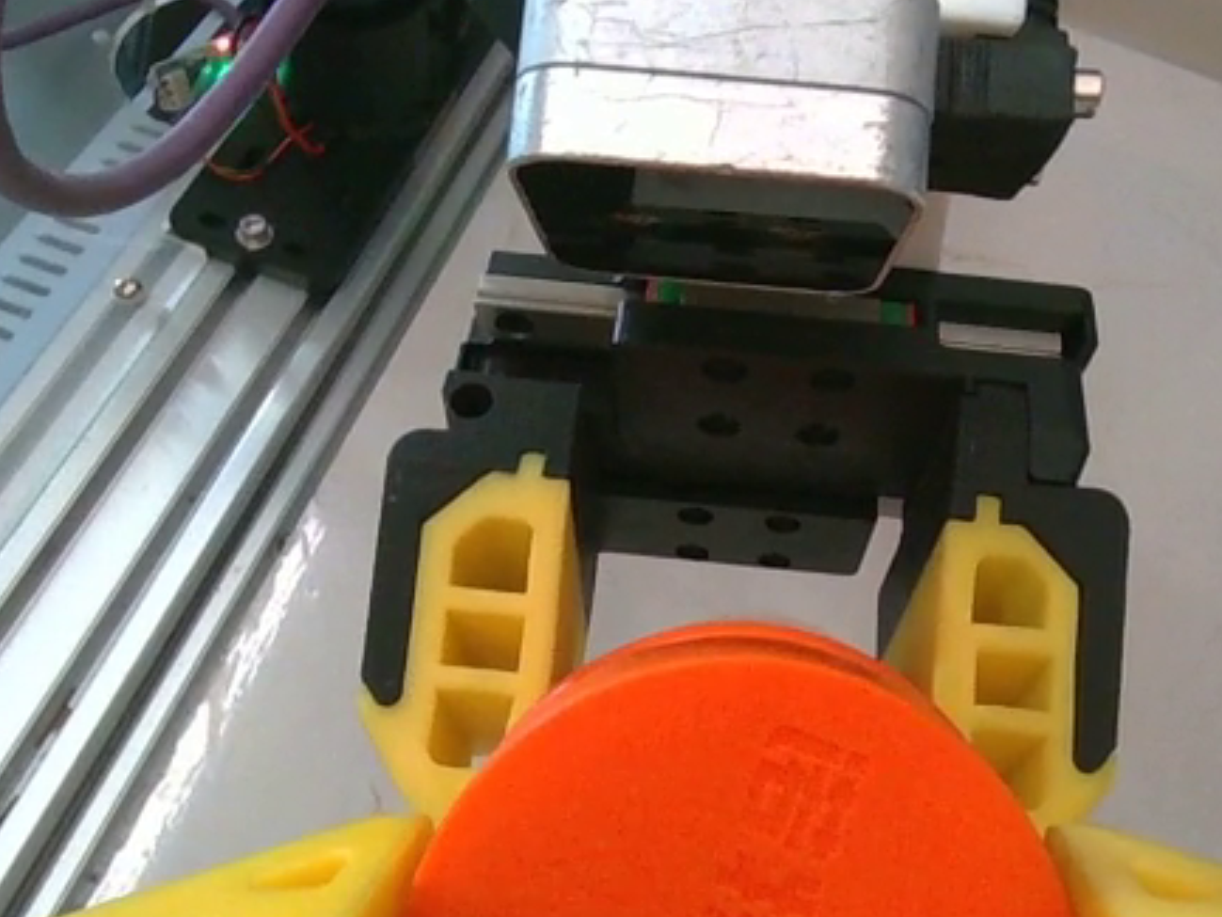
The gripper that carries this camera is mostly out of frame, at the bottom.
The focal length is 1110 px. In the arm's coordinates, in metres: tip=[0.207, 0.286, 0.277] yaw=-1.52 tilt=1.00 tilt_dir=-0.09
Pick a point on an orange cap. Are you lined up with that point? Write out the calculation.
Orange cap: at (735, 909)
Spot straight below the gripper: (741, 876)
Offset right in the picture ≈ -0.005 m
Offset up in the picture ≈ -0.007 m
Picture right, in the arm's axes = (cos(yaw), sin(yaw)) = (cos(-1.52), sin(-1.52)) = (0.051, -0.999)
Picture up, in the arm's axes = (-sin(yaw), cos(yaw)) = (0.999, 0.051)
Move = offset right · picture right + offset up · picture up = -0.005 · (0.051, -0.999) + (-0.007) · (0.999, 0.051) = (-0.007, 0.005) m
Target = tip + move = (0.207, 0.286) + (-0.007, 0.005) = (0.200, 0.291) m
Distance to move = √((-0.007)² + 0.005²) = 0.009 m
Lined up (within 0.02 m)? 0.009 < 0.02, so yes
